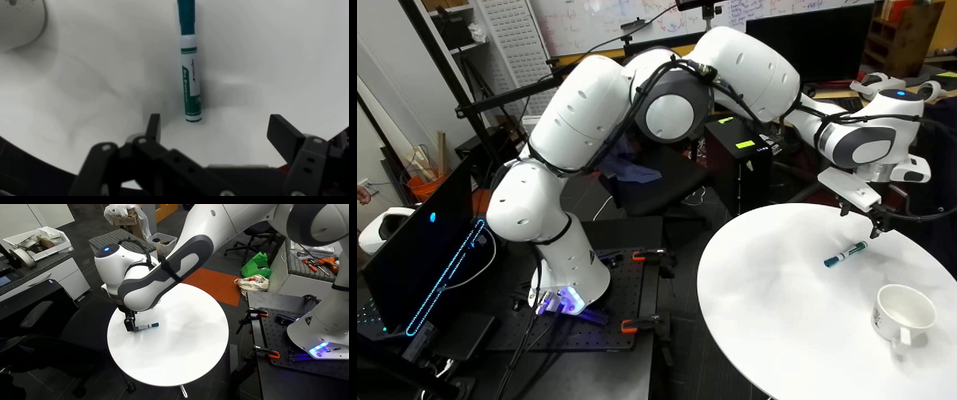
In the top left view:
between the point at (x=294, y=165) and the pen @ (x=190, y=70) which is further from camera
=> The pen @ (x=190, y=70), I'd say.
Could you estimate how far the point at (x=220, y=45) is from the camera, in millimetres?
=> Somewhere near 219 mm.
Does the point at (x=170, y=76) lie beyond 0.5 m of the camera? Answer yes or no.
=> No.
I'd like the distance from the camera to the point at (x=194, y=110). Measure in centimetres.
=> Maybe 23.1 cm.
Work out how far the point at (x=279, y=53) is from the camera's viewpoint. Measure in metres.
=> The camera is 0.221 m from the point at (x=279, y=53).
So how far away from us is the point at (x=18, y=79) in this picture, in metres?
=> 0.234 m or so.
